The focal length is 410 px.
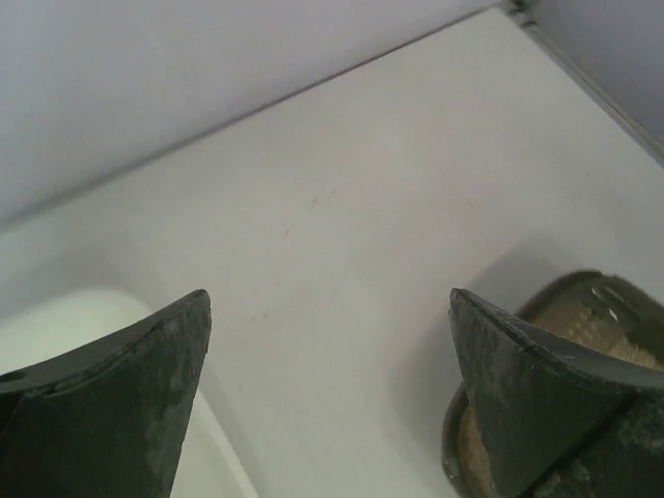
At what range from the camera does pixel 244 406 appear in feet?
1.248

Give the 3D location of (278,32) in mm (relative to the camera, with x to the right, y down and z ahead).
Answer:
(-61, -233, 431)

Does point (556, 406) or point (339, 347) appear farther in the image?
point (339, 347)

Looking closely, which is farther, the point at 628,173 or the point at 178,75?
the point at 628,173

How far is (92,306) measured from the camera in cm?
34.7

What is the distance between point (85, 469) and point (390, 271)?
0.383 m

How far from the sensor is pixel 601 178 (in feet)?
1.675

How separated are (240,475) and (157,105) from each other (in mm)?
372

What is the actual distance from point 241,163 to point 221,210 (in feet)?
0.211

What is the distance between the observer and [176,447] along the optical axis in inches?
4.59

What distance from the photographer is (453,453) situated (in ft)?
1.034

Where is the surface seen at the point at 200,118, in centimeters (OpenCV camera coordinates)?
(-15.7, -15.3, 47.0)

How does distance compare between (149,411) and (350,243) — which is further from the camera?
(350,243)

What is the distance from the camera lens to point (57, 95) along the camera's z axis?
35.1 cm

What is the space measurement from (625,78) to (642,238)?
25.6 cm

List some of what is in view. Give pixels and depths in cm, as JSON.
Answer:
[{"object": "litter box", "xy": [607, 316], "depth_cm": 35.6}]

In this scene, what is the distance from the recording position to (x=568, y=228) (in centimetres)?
48.0

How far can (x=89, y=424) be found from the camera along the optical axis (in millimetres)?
76
